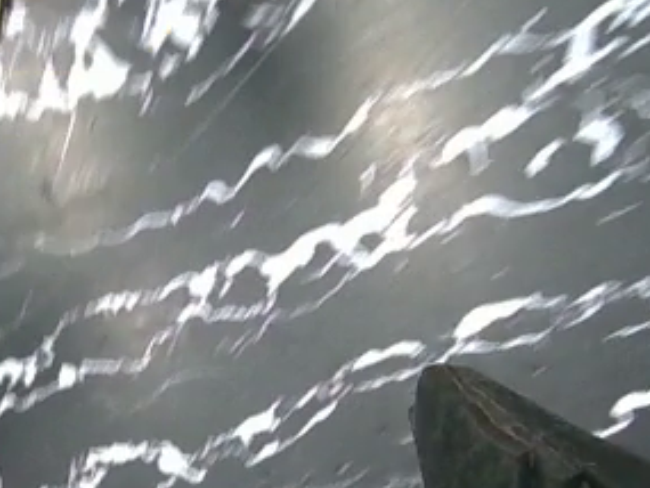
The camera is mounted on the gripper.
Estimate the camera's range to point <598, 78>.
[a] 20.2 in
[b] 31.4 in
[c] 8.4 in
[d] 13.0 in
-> [d]
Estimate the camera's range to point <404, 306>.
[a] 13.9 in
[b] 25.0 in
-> [a]
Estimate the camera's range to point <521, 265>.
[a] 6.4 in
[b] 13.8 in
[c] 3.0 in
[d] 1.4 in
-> [b]
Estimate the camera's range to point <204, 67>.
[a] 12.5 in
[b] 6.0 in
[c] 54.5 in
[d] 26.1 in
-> [a]
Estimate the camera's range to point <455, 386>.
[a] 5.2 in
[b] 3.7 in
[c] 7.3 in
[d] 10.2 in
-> [a]
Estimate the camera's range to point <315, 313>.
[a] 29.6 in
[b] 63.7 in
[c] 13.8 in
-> [c]
